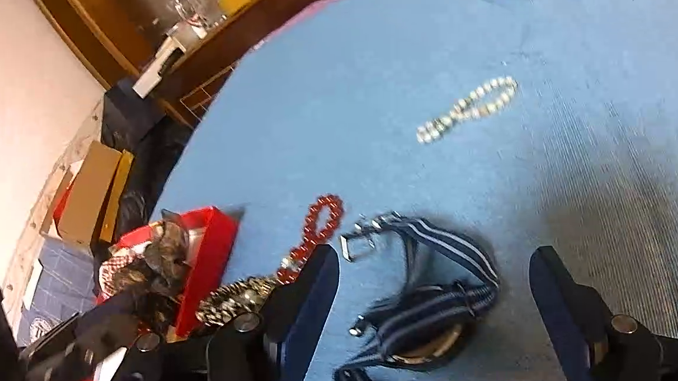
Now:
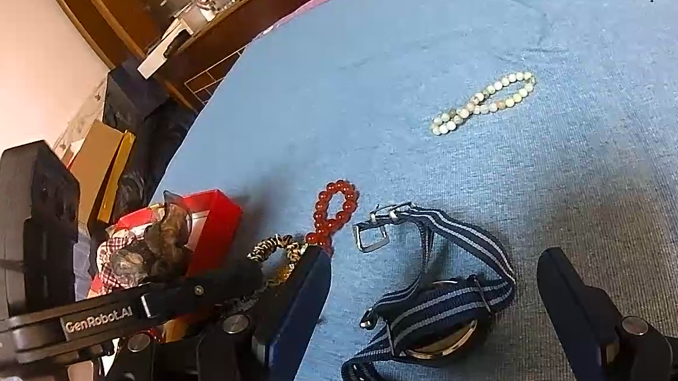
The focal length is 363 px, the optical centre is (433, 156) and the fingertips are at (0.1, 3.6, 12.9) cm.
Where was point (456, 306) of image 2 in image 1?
[441, 311]
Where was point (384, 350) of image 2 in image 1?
[373, 356]
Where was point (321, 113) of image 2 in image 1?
[310, 127]
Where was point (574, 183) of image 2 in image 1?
[556, 184]
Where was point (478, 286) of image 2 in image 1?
[462, 291]
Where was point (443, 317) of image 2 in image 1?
[429, 322]
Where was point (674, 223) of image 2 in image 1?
[657, 221]
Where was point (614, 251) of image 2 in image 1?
[597, 250]
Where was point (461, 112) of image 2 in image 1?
[445, 120]
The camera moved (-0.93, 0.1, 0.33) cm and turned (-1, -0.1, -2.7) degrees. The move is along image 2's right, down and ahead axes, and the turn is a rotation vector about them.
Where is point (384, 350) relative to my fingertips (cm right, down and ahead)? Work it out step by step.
In image 1: (373, 356)
Lens distortion: too large to triangulate
Depth by eye ≈ 13.8 cm
Right of the camera ≈ -2.1 cm
Down from the camera ≈ 8.3 cm
Offset = (right, down, depth) - fingertips = (-2.1, 8.3, 13.8) - (0.1, 3.6, 12.9) = (-2.2, 4.7, 0.9) cm
Between the fingers? no
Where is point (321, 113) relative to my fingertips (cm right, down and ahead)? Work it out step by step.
In image 1: (310, 127)
Lens distortion: small
Corrected for the turn = (310, 127) rotated by (1, 0.1, 2.7) degrees = (312, 115)
Disparity in x = 312 - 321 = -9 px, too small to triangulate
Depth by eye ≈ 32.1 cm
Right of the camera ≈ -10.3 cm
Down from the camera ≈ -4.0 cm
Offset = (right, down, depth) - fingertips = (-10.3, -4.0, 32.1) - (0.1, 3.6, 12.9) = (-10.4, -7.6, 19.2) cm
Between the fingers? no
